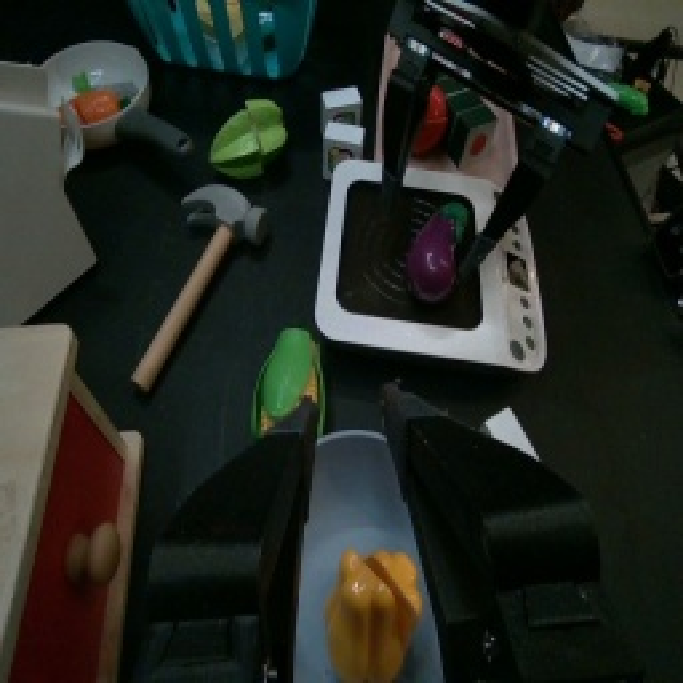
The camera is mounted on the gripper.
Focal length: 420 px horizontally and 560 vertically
Prompt: Judge whether the green fruit located at (246, 134) lies more than 90 cm away from the camera.
Response: no

Prompt: Which is at less depth: the scale located at (361, 281) or the yellow pepper located at (372, 604)?
Response: the yellow pepper

Prompt: Now determine: the hammer located at (198, 268) or the eggplant located at (436, 257), which is farther from the camera?
Response: the hammer

Prompt: Given the corn cob located at (289, 382) and point (76, 596), return the one farther from the camera.
Response: the corn cob located at (289, 382)

Prompt: How far off is the corn cob located at (289, 382) from the green fruit located at (246, 134)? A rough figure will do.
Response: 21 cm

